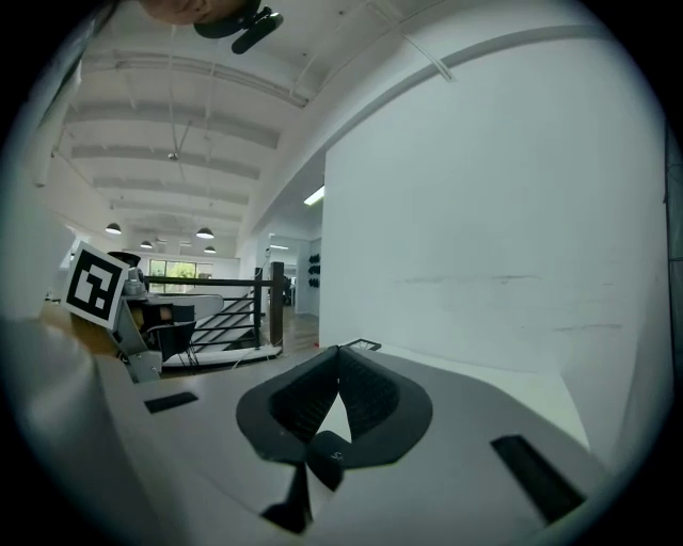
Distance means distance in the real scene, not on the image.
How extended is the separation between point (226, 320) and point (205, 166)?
3.227 m

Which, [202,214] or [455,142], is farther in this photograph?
[202,214]

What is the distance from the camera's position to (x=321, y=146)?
1160 mm

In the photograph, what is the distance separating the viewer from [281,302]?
2029 mm

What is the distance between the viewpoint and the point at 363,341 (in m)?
0.666

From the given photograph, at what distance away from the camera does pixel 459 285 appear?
468 mm

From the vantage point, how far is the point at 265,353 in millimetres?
1818

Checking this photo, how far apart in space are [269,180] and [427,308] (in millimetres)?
2969

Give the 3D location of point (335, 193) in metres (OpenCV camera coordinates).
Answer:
(-0.033, -0.518, 1.044)

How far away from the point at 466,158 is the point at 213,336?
359.4 centimetres

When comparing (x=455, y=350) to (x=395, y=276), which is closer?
(x=455, y=350)

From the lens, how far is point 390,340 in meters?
0.650

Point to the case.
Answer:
(332,462)

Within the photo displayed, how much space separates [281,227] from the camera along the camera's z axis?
4299 millimetres

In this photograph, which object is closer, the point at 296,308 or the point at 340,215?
the point at 340,215

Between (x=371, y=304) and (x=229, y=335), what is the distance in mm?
2889

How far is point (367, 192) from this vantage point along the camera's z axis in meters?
0.818

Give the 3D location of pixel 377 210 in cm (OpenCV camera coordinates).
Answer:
(18.2, -29.1, 76.4)
